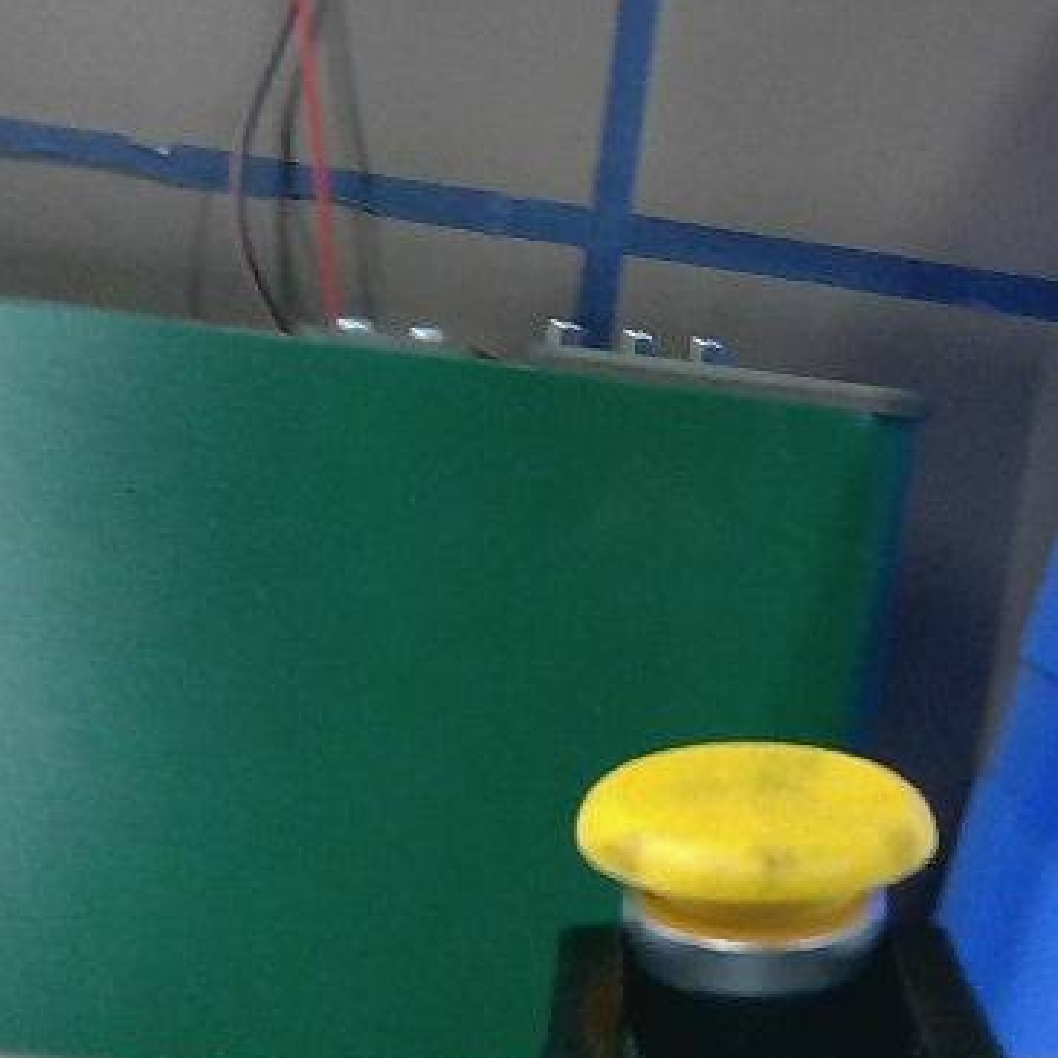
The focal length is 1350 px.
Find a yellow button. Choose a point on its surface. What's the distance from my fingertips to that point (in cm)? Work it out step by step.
Where the fingertips would meet: at (751, 1007), depth: about 16.0 cm
Yellow button: at (752, 842), depth: about 14.5 cm
Forward = object depth - fingertip depth = 14.5 - 16.0 = -1.5 cm
Right of the fingertips: about -0.1 cm
Down from the fingertips: about -2.3 cm
Distance = sqrt(forward^2 + right^2 + down^2) = sqrt((-1.5)^2 + (-0.1)^2 + (-2.3)^2) = 2.7 cm
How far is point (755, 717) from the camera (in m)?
0.27
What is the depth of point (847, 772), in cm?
16.3
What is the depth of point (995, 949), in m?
0.30
